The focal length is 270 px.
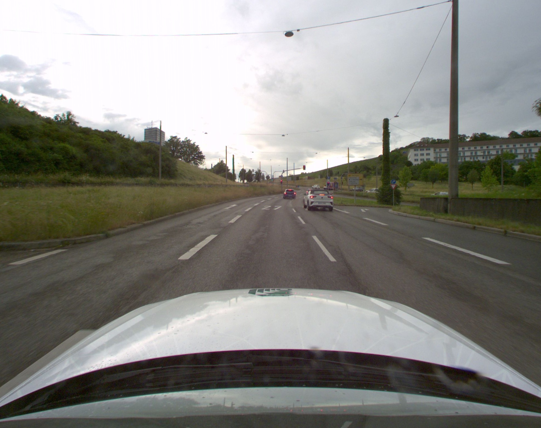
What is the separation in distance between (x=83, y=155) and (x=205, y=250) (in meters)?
33.4

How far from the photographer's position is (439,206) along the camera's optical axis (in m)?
15.4

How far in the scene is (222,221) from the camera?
1234 centimetres

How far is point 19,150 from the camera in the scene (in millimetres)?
23555

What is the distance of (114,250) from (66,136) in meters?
36.7

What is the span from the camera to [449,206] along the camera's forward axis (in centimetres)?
1471

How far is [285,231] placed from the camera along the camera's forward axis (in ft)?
31.7

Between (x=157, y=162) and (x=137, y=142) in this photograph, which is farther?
(x=137, y=142)

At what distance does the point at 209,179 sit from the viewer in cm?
6822

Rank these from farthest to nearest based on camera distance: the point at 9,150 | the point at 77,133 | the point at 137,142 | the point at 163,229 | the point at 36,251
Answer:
1. the point at 137,142
2. the point at 77,133
3. the point at 9,150
4. the point at 163,229
5. the point at 36,251

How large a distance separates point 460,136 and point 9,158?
113 ft

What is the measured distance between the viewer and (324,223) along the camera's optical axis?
38.9 feet

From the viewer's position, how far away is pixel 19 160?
2345cm

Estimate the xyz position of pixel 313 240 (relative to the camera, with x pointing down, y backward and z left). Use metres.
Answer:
(0.75, -7.99, -1.26)

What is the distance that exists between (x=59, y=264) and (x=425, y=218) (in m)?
15.2

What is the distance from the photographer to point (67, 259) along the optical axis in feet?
19.4

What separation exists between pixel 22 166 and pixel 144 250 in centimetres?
2675

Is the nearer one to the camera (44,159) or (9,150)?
(9,150)

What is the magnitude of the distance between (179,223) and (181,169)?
182 feet

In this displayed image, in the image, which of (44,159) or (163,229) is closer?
(163,229)

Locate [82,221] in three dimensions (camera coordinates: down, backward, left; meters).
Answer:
(0.22, -8.19, 5.82)

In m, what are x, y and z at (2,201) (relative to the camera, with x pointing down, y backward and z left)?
(-0.41, -8.59, 8.78)

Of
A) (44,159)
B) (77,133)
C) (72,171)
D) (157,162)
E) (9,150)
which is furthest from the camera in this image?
(157,162)
